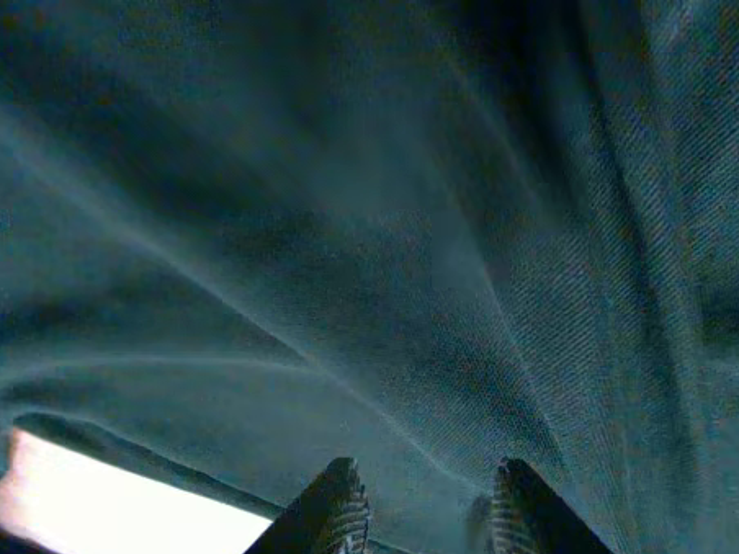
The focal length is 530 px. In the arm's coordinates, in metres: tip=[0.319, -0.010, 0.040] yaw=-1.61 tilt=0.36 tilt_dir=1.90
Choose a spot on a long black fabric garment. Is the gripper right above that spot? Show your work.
Long black fabric garment: pixel (425, 237)
Where the gripper would land: (494, 329)
Gap right in the picture ≈ -0.019 m
Gap up in the picture ≈ 0.022 m
Picture right, in the arm's axes = (cos(yaw), sin(yaw)) = (cos(-1.61), sin(-1.61)) = (-0.039, -0.999)
Picture up, in the arm's axes = (-sin(yaw), cos(yaw)) = (0.999, -0.039)
Move = gap right × picture right + gap up × picture up = -0.019 × (-0.039, -0.999) + 0.022 × (0.999, -0.039) = (0.023, 0.018) m
New position = tip + move = (0.319, -0.010) + (0.023, 0.018) = (0.342, 0.008) m
Distance to move = √(0.023² + 0.018²) = 0.029 m
Lined up (within 0.02 m)? 0.029 ≥ 0.02, so no
